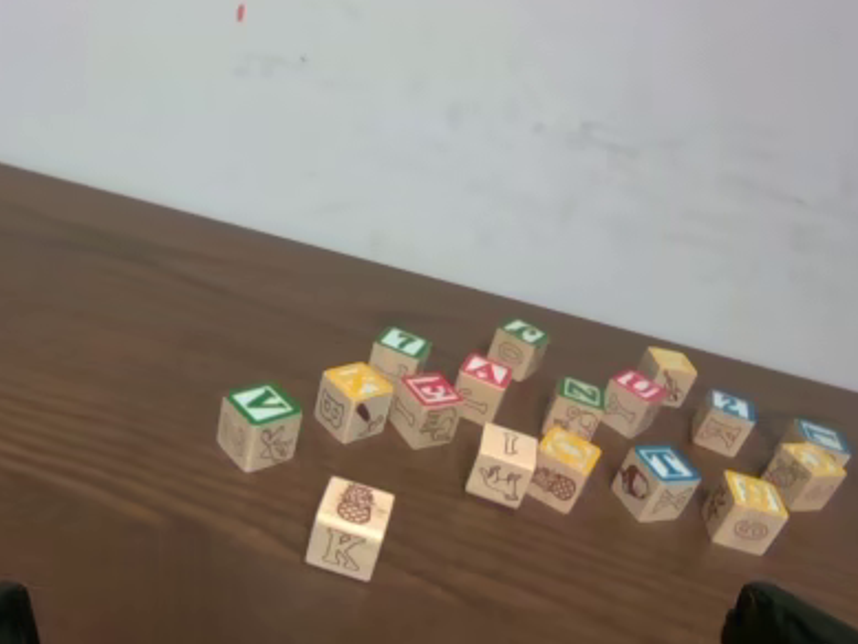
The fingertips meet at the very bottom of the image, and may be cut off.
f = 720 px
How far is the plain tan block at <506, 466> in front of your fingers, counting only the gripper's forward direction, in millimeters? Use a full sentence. Moving straight along its axis, the tool tip reaches the level of the plain tan block at <506, 466> after 239 millimeters.
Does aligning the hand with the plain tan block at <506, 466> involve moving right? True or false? True.
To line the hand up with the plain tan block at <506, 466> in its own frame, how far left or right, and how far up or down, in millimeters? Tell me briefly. You'd move 67 millimeters right and 134 millimeters down.
